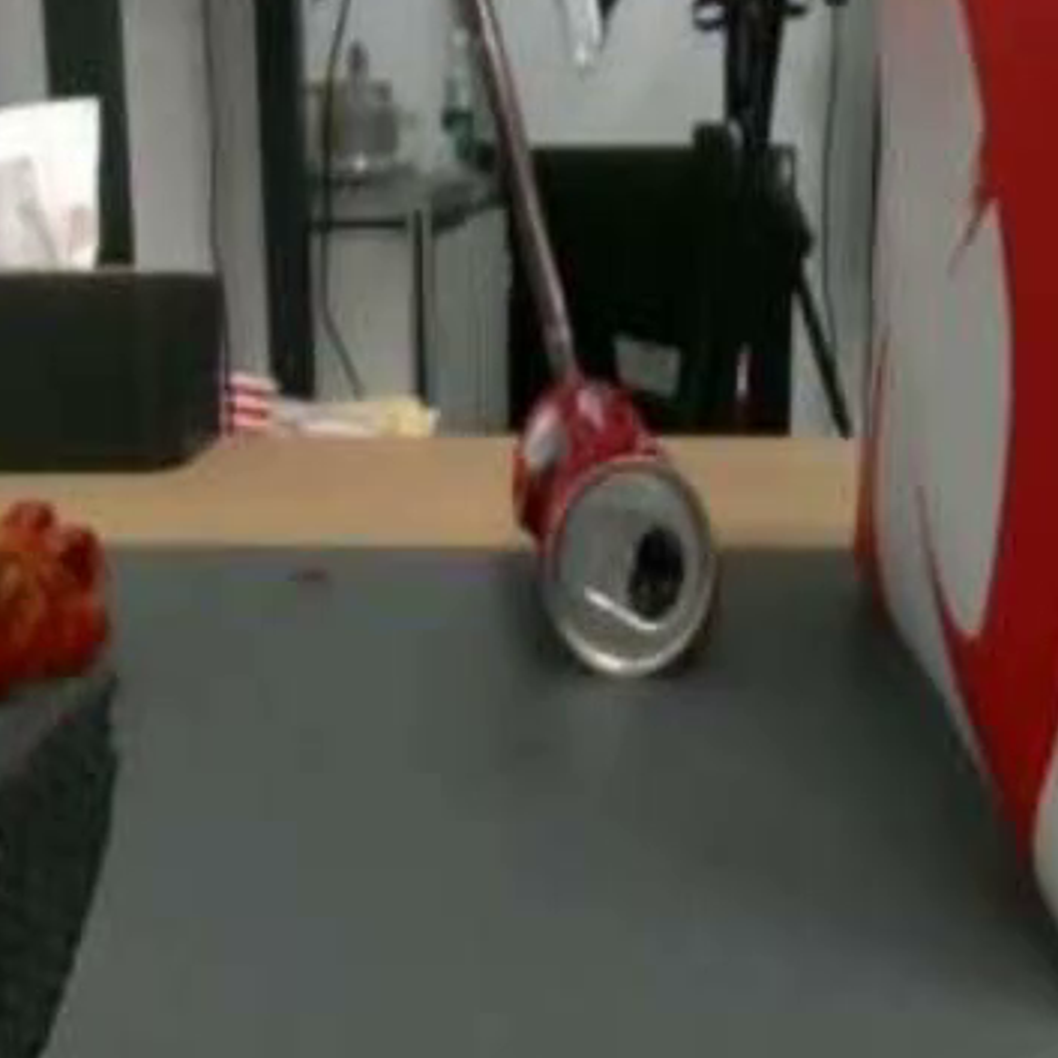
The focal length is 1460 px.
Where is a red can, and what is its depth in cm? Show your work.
Position in the image: (618, 529)
Edge pixels: (540, 547), (700, 497)
Apparent size = √((700 − 540)² + (547 − 497)²) = 168 px
Real size ≈ 5.1 cm
Depth = focal length × real size / apparent size = 1460 × 5.1 / 168 = 44.3 cm
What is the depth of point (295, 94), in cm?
141.1
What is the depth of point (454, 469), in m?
0.754
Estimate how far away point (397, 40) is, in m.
2.697
